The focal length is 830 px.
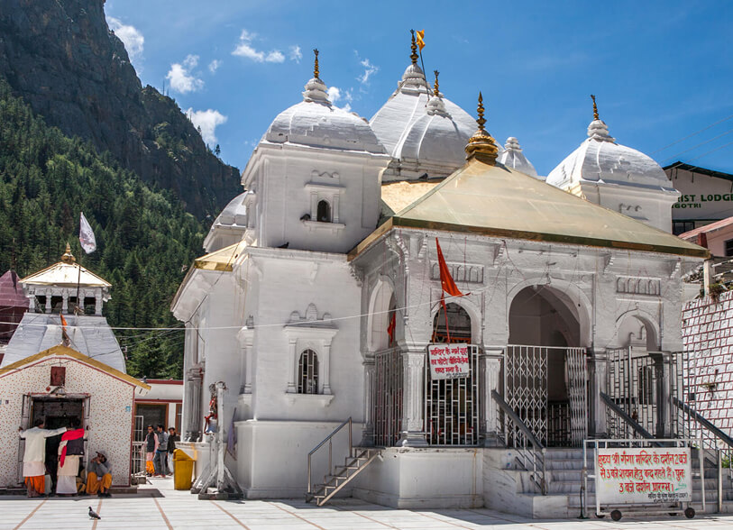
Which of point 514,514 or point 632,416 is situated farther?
point 632,416

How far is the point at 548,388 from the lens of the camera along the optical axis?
20500 millimetres

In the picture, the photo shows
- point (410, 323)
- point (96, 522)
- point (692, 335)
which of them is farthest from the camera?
point (692, 335)

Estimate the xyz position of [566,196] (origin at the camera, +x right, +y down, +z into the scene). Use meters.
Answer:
(4.61, -1.59, 19.00)

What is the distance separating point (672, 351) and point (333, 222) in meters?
8.02

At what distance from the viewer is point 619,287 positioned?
57.6ft

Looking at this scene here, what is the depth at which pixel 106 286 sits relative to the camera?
28.4m

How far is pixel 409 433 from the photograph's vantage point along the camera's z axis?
52.0ft

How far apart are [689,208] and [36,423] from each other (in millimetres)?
37719

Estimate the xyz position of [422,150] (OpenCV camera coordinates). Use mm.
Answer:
(1523, -3107, 22484)

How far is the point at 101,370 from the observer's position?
19.2m

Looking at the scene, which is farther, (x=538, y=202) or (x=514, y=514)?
(x=538, y=202)

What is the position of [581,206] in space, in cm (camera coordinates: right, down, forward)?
(484, -131, 1853)

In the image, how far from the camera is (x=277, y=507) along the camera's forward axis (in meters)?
15.8

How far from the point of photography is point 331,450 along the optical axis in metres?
18.2

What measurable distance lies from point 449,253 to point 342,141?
4.56 meters

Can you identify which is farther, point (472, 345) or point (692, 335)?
point (692, 335)

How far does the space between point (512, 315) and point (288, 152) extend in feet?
23.2

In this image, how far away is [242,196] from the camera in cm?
2652

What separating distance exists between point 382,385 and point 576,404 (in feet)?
13.5

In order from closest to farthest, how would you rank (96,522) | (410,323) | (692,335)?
(96,522)
(410,323)
(692,335)

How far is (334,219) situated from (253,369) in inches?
155

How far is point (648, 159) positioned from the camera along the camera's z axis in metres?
23.0
